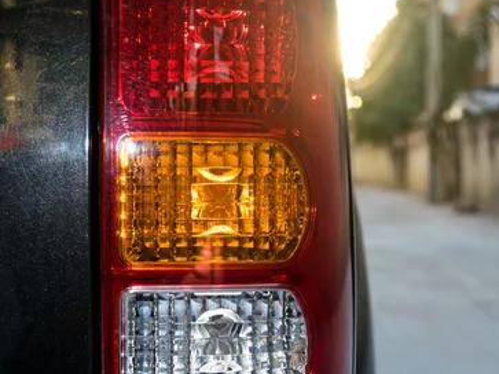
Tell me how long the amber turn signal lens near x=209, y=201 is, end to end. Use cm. around 12.8 centimeters
